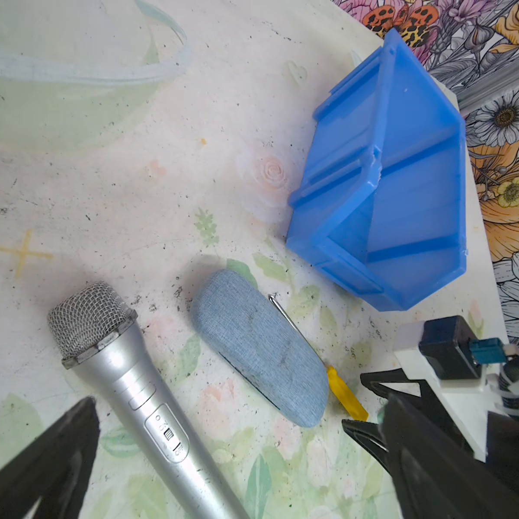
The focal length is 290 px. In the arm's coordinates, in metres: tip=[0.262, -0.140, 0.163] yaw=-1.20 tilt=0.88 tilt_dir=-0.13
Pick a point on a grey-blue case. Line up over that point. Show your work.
Grey-blue case: pixel (242, 327)
Spot straight below the gripper: (150, 380)
Offset right in the picture ≈ 0.070 m
Offset up in the picture ≈ 0.033 m
Picture right, in the arm's axes = (cos(yaw), sin(yaw)) = (cos(-1.20), sin(-1.20)) = (0.362, -0.932)
Picture up, in the arm's axes = (-sin(yaw), cos(yaw)) = (0.932, 0.362)
Move = offset right × picture right + offset up × picture up = 0.070 × (0.362, -0.932) + 0.033 × (0.932, 0.362) = (0.056, -0.053) m
Goal = tip + move = (0.262, -0.140) + (0.056, -0.053) = (0.318, -0.193) m
Length of the move = √(0.056² + (-0.053)²) = 0.077 m
Already lined up (within 0.02 m)? 0.077 ≥ 0.02, so no
